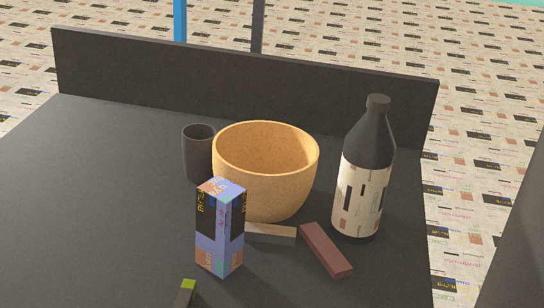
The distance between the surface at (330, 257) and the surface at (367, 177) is 12.2cm.
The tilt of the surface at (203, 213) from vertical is 0°.
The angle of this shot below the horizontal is 32°.
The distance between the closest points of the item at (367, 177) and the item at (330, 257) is 1.7cm.
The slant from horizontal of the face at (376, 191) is 90°.
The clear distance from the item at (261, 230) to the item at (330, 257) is 0.9cm.
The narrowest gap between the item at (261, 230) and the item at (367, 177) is 5.5cm.
